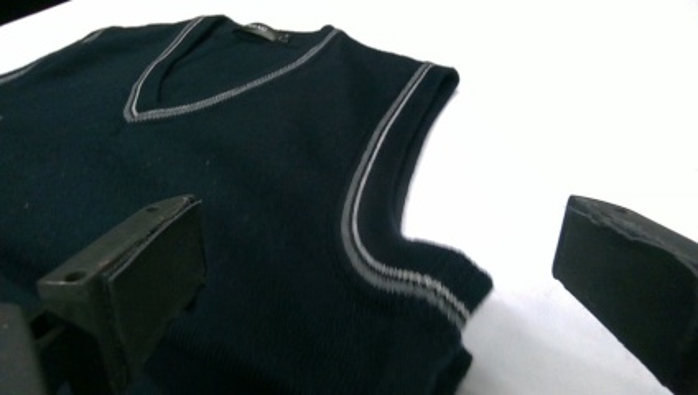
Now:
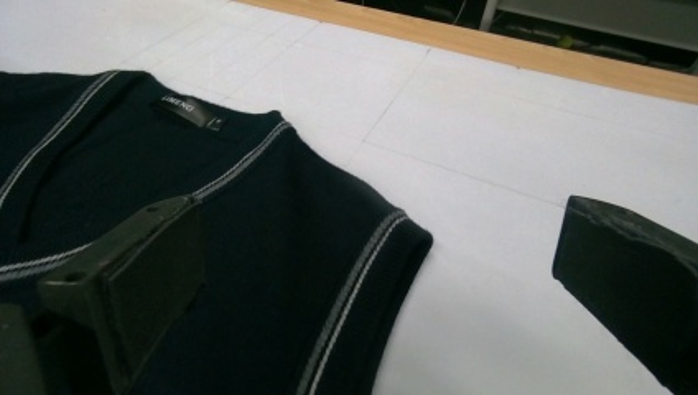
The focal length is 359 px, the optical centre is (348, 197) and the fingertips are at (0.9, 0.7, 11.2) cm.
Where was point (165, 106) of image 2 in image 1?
[245, 29]
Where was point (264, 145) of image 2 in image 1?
[322, 44]
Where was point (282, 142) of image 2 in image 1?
[335, 42]
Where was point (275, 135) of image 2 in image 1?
[329, 39]
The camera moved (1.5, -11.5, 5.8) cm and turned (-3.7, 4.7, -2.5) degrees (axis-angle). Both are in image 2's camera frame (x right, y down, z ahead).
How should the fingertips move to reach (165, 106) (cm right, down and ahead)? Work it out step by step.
Match in image 1: (245, 29)
Lens distortion: small
Corrected for the turn = (245, 29) rotated by (3.7, -4.7, 2.5) degrees = (217, -11)
Disparity in y = -11 - 106 = -117 px
Pixels from centre = -11 - 197 = -208 px
Depth = (focal length * move down - pixels from centre * move ahead) / disparity = (359 * (-11.5) - (-208) * 5.8) / (-117) = (-4128.5 - (-1206.4)) / (-117) = -2922.1 / (-117) = 25.0 cm
Right of the camera = (x - centre x) * depth / focal length = (165 - 348) * 25.0 / 359 = -12.7 cm
Down from the camera = (y - centre y) * depth / focal length = (106 - 197) * 25.0 / 359 = -6.3 cm
Offset = (right, down, depth) - fingertips = (-12.7, -6.3, 25.0) - (0.9, 0.7, 11.2) = (-13.6, -7.0, 13.8) cm
Between the fingers? no
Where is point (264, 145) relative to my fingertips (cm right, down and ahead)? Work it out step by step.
Match in image 1: (322, 44)
Lens distortion: small
Corrected for the turn = (322, 44) rotated by (3.7, -4.7, 2.5) degrees = (298, 13)
Disparity in y = 13 - 145 = -132 px
Pixels from centre = 13 - 197 = -184 px
Depth = (focal length * move down - pixels from centre * move ahead) / disparity = (359 * (-11.5) - (-184) * 5.8) / (-132) = (-4128.5 - (-1067.2)) / (-132) = -3061.3 / (-132) = 23.2 cm
Right of the camera = (x - centre x) * depth / focal length = (264 - 348) * 23.2 / 359 = -5.4 cm
Down from the camera = (y - centre y) * depth / focal length = (145 - 197) * 23.2 / 359 = -3.4 cm
Offset = (right, down, depth) - fingertips = (-5.4, -3.4, 23.2) - (0.9, 0.7, 11.2) = (-6.3, -4.1, 12.0) cm
Between the fingers? no
